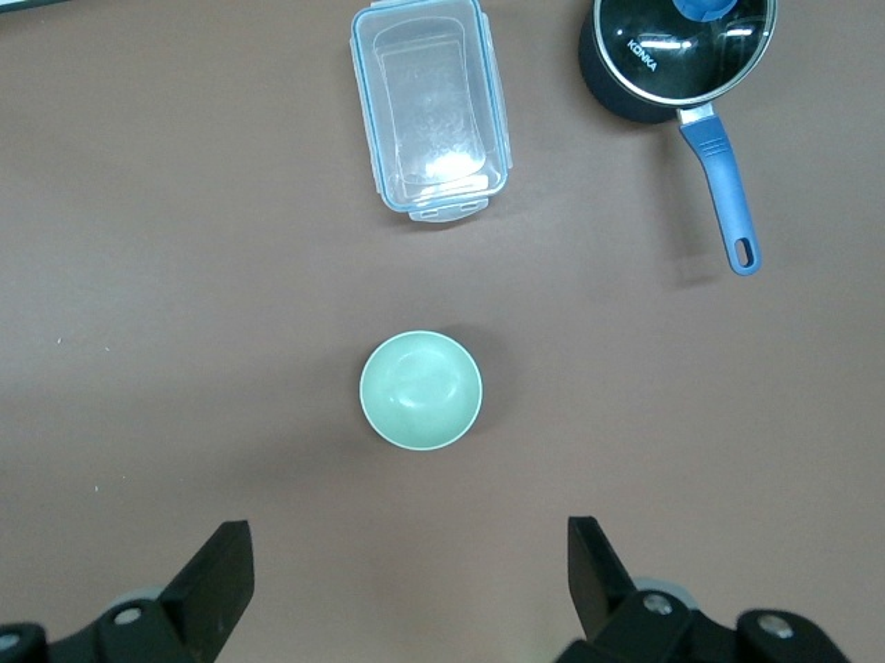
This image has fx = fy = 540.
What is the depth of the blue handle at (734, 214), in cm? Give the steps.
True size ≈ 16.3 cm
Endpoints: (699, 118), (755, 271)
Size in the image = √((755 − 699)² + (271 − 118)²) = 163 px
Distance = focal length × true size ÷ size in the image = 540 × 16.3 ÷ 163 = 54.0 cm
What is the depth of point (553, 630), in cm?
67.0
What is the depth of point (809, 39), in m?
0.580
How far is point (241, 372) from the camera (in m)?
0.641
